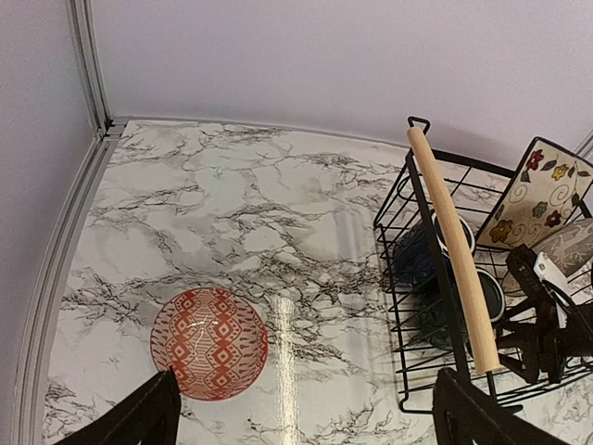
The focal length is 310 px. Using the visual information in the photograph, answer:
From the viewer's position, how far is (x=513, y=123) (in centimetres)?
58.2

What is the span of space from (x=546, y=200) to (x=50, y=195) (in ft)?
2.676

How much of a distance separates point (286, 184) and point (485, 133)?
48.4 centimetres

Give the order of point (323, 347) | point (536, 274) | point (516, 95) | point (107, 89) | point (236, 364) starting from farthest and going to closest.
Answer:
point (516, 95), point (107, 89), point (323, 347), point (236, 364), point (536, 274)

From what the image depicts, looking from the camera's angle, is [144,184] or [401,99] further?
[401,99]

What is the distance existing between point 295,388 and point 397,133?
51.7 centimetres

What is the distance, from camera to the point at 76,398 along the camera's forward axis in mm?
255

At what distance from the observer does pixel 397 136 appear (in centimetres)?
61.4

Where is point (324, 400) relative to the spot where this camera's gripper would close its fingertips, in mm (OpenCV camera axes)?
(25, 145, 229)

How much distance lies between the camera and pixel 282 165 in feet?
1.676

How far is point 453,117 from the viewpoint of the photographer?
57.7cm

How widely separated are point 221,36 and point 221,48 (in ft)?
0.074

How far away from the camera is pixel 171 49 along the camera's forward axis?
16.92 inches

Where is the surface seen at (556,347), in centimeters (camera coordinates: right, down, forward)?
(24.8, 11.6, 22.1)

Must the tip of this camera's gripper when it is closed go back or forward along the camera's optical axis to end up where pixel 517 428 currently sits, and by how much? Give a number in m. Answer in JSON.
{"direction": "back", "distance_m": 0.042}

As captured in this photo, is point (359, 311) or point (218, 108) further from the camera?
point (218, 108)

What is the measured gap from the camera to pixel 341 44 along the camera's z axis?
45.0 cm

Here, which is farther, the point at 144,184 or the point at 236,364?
the point at 144,184

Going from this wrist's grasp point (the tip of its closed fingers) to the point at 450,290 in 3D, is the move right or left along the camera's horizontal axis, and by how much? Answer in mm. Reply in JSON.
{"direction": "right", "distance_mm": 131}

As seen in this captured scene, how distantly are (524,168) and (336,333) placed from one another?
0.358m

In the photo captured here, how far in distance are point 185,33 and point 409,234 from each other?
457 millimetres

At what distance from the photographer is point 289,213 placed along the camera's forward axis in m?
0.460

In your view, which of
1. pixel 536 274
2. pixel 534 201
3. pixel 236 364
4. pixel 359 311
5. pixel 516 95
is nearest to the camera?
pixel 536 274

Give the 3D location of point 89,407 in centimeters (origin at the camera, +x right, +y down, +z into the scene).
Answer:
(-23.9, 20.0, 25.4)

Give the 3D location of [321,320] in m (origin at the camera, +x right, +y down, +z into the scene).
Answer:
(0.024, 0.114, 0.379)

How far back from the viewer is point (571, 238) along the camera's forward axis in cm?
36.4

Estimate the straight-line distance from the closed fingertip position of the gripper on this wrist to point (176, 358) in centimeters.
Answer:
25.8
